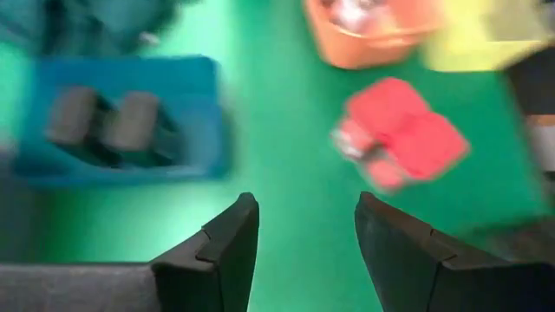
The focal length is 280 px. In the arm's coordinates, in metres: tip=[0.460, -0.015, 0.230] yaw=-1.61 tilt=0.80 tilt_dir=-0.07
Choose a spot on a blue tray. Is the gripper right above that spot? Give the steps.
Blue tray: pixel (178, 78)
Going straight down, the gripper lands at: (284, 262)
Gap right in the image ≈ -0.125 m
Gap up in the image ≈ 0.191 m
Image right, in the arm's axes = (cos(yaw), sin(yaw)) = (cos(-1.61), sin(-1.61)) = (-0.039, -0.999)
Image up, in the arm's axes = (-sin(yaw), cos(yaw)) = (0.999, -0.039)
Move = gap right · image right + gap up · image up = -0.125 · (-0.039, -0.999) + 0.191 · (0.999, -0.039) = (0.196, 0.117) m
Goal = tip + move = (0.460, -0.015) + (0.196, 0.117) = (0.656, 0.102) m
Distance to move = √(0.196² + 0.117²) = 0.228 m
Lined up (within 0.02 m)? 0.228 ≥ 0.02, so no
